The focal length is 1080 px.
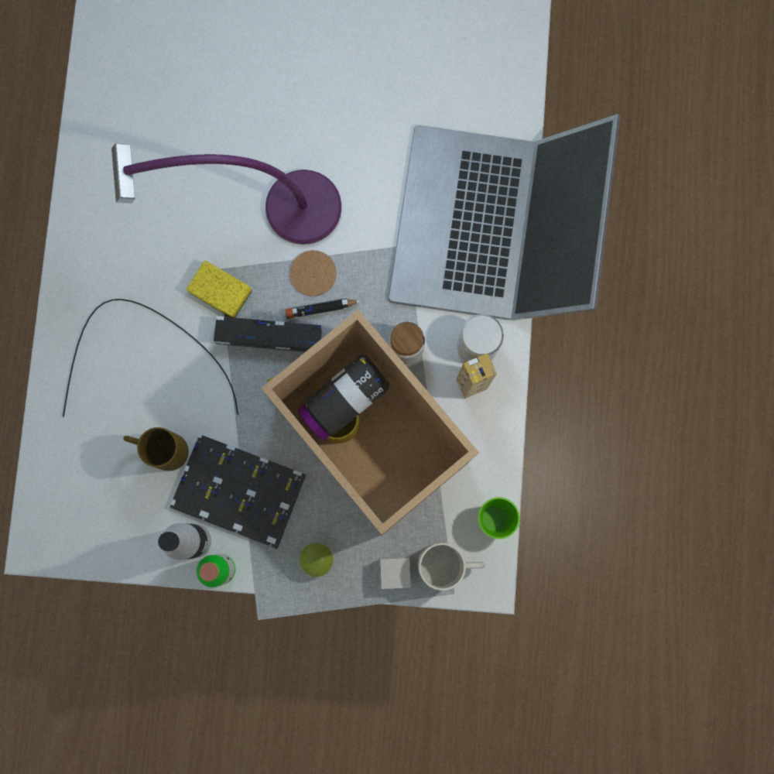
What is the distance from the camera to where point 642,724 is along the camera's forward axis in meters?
2.479

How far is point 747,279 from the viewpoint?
2624 millimetres

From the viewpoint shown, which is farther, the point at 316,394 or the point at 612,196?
the point at 612,196

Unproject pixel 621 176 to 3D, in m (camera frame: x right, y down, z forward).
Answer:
(0.579, -0.521, 2.661)

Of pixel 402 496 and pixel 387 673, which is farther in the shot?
pixel 387 673

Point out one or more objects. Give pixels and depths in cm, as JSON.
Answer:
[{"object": "marker", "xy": [319, 308], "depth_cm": 193.5}, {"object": "laptop", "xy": [505, 222], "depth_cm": 196.2}]

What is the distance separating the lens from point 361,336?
185.2cm

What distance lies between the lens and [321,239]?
6.444ft

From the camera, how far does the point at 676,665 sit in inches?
98.31

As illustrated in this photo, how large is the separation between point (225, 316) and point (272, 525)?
0.378m

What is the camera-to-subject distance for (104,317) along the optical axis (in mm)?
1952

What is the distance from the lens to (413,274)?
1.950m

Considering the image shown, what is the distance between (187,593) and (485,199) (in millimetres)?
1186

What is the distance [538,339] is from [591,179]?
0.808m

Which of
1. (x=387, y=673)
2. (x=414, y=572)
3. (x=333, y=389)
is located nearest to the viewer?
(x=333, y=389)

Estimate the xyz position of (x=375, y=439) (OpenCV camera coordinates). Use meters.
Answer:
(-0.021, 0.093, 1.917)

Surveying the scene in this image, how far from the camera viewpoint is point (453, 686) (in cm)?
249.1

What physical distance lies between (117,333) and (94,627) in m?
0.887
